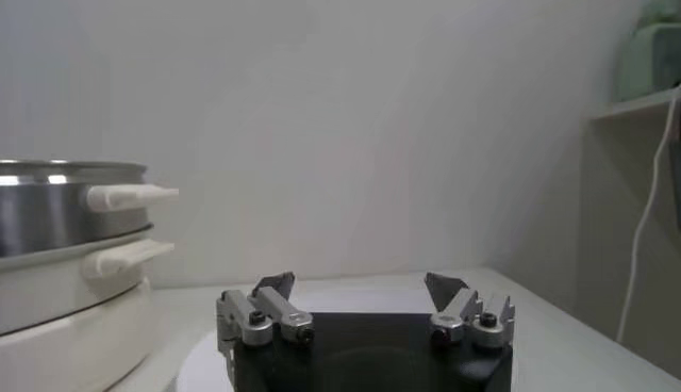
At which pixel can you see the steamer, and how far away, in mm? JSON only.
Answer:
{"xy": [64, 256], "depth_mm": 285}

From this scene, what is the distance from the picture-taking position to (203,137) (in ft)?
2.162

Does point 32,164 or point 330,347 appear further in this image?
point 32,164

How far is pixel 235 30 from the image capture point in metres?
0.648

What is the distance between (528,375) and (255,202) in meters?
0.509

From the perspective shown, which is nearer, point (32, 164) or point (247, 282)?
point (32, 164)

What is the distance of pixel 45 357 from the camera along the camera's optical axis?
275 mm

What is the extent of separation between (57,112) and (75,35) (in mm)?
147

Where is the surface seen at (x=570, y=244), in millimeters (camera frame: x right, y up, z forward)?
(447, -92, 683)

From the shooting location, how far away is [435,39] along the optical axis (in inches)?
25.61

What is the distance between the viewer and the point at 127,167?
0.356m

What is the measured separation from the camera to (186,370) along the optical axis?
310 mm

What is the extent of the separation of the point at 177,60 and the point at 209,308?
1.494ft

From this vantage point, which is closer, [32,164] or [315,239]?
[32,164]

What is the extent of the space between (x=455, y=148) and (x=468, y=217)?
5.35 inches

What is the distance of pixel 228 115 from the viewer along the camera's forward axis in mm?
657

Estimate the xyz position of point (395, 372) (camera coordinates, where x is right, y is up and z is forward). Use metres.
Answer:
(0.018, -0.061, 0.121)

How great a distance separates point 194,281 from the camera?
2.197ft
